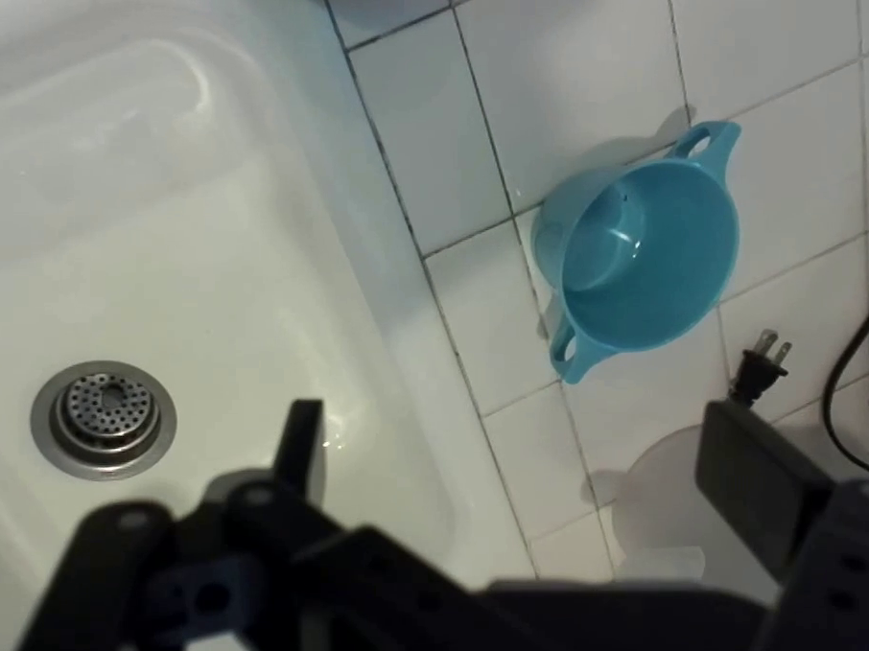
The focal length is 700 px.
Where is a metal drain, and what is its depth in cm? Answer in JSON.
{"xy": [102, 408], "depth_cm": 57.9}
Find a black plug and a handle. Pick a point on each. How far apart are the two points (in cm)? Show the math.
Black plug: at (759, 375), depth ≈ 45.6 cm
Handle: at (720, 132), depth ≈ 32.8 cm
Difference in the image plane ≈ 14.6 cm
Depth difference = 45.6 - 32.8 = 12.8 cm
Straight-line distance = √(difference in the image plane² + depth difference²) = √(14.6² + 12.8²) = 19.4 cm
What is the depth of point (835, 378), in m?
0.48
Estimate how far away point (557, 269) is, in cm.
34.2
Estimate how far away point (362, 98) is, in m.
0.34
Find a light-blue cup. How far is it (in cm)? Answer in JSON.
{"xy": [635, 233], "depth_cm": 40.0}
